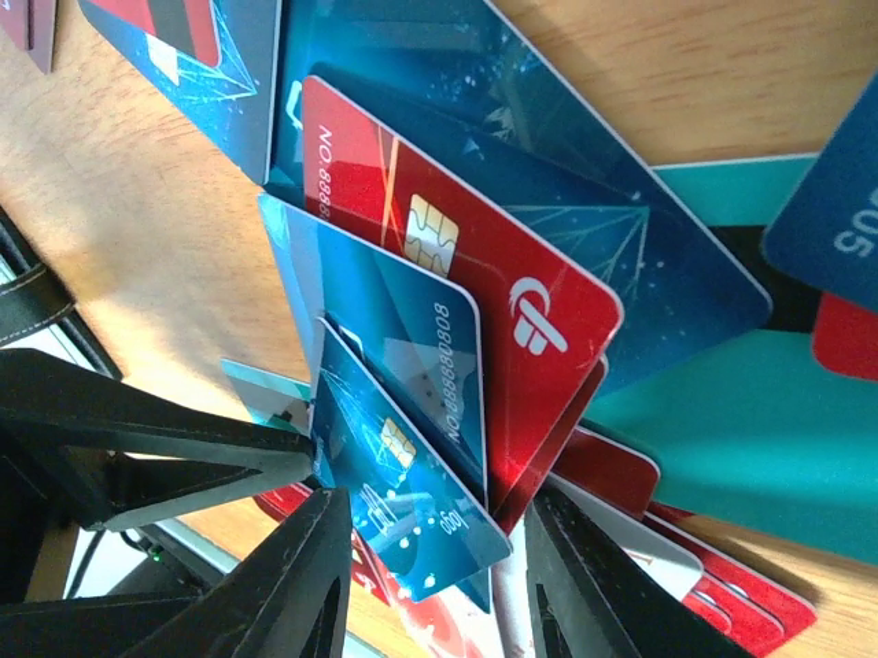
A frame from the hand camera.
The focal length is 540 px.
Carrying the red VIP card seen at 845,329 to the blue credit card seen at 419,517 means a horizontal move to the left in the frame.
Vertical direction in the photo, the blue credit card seen at 419,517 to the red VIP card seen at 845,329: up.
the red VIP card seen at 845,329 is the destination; in depth from the camera, the blue credit card seen at 419,517 goes closer
